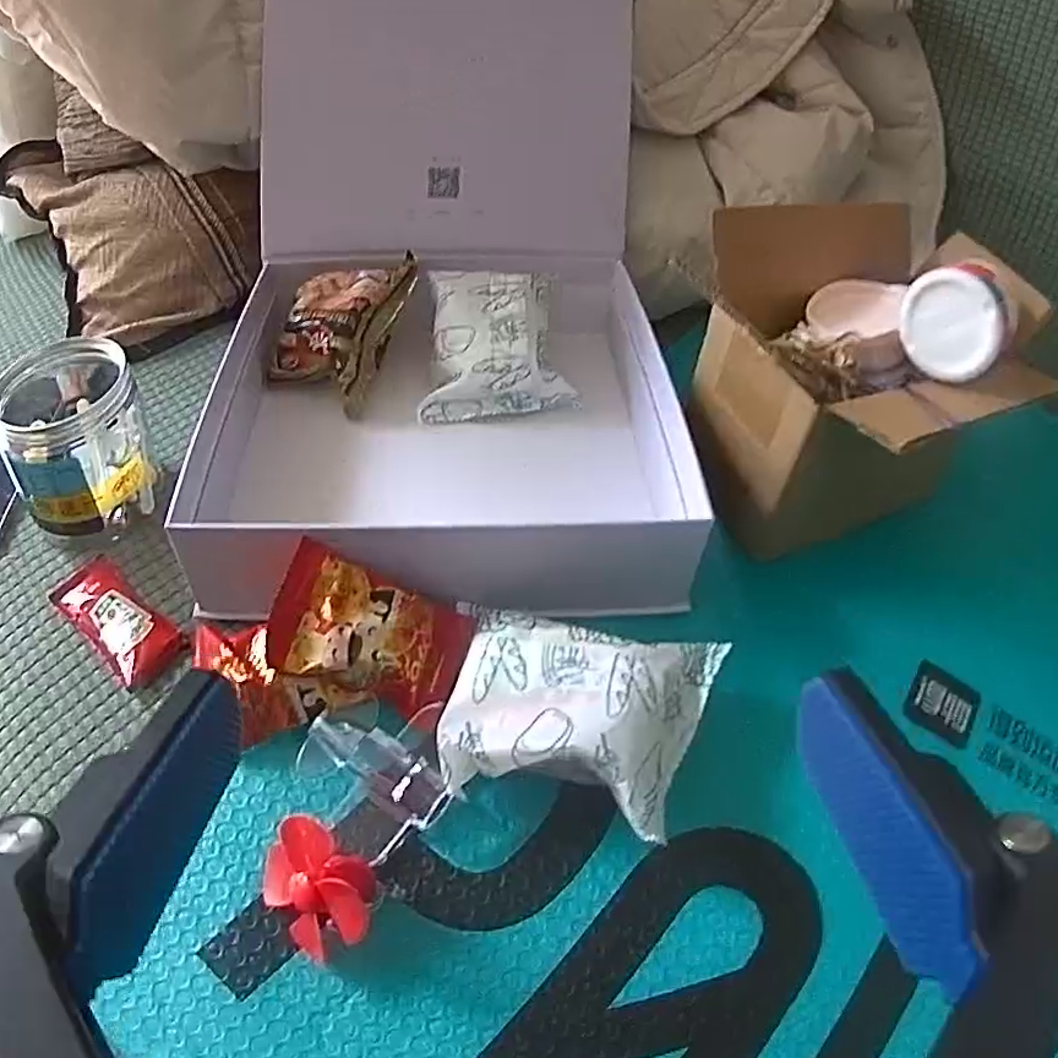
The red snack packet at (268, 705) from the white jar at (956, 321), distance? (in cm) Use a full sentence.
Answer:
The 3D distance between the red snack packet at (268, 705) and the white jar at (956, 321) comes to 32.4 cm.
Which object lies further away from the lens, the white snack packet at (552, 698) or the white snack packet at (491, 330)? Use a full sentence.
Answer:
Between the white snack packet at (552, 698) and the white snack packet at (491, 330), the greater distance from the camera belongs to the white snack packet at (491, 330).
